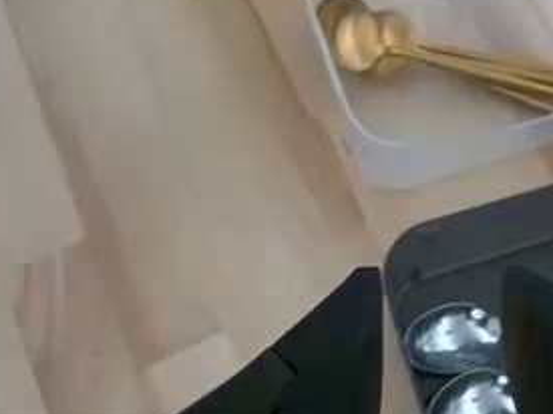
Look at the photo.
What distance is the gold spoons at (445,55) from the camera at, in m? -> 0.374 meters.
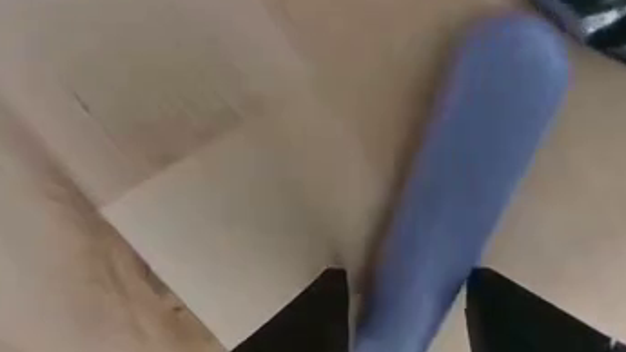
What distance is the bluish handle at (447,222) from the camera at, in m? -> 0.097 meters.
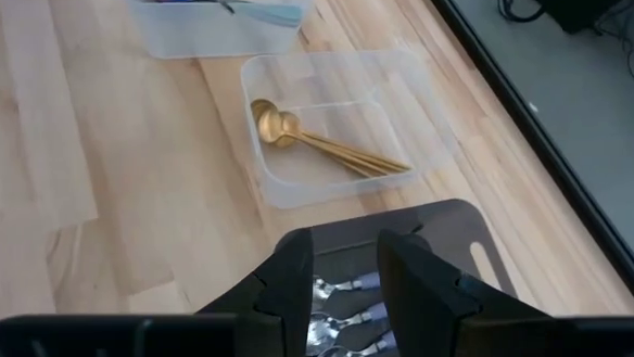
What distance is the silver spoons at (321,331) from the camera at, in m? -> 0.314 meters.
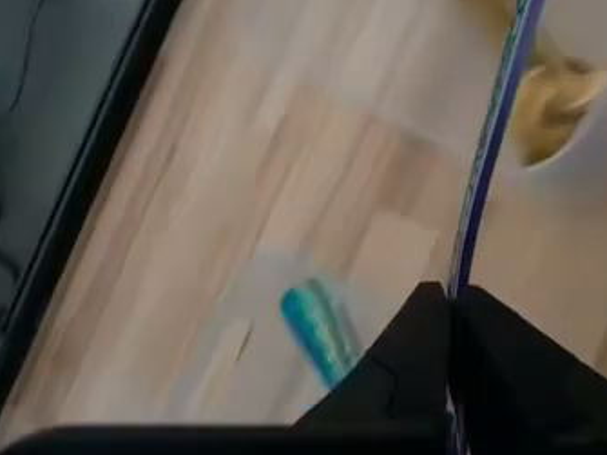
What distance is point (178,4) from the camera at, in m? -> 0.465 meters.
